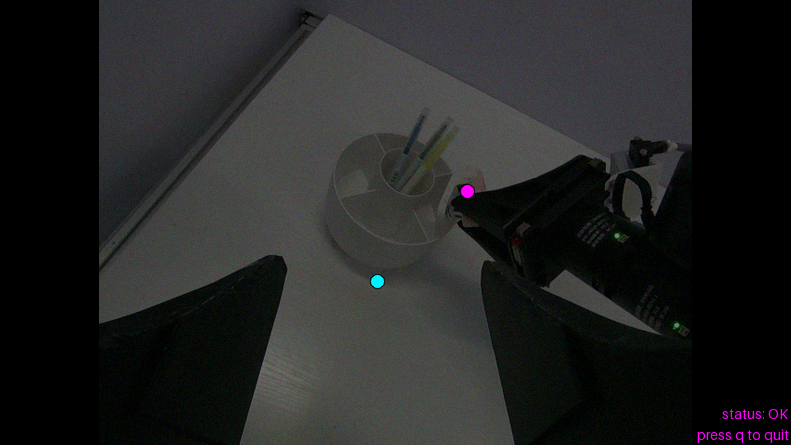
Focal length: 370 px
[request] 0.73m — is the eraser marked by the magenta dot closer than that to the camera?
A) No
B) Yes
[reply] B) Yes
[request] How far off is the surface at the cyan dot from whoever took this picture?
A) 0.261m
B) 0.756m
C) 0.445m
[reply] C) 0.445m
